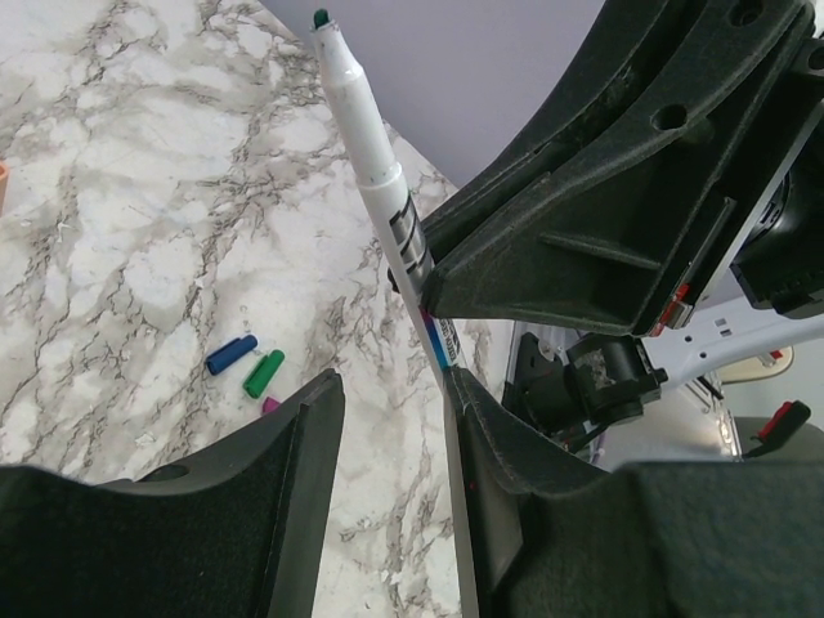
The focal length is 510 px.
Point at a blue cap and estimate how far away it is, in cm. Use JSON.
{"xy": [219, 361], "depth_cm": 34.4}
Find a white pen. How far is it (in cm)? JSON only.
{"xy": [379, 174], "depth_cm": 9.9}
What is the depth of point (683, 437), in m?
0.79
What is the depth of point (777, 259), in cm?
24.0
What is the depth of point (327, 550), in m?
0.34
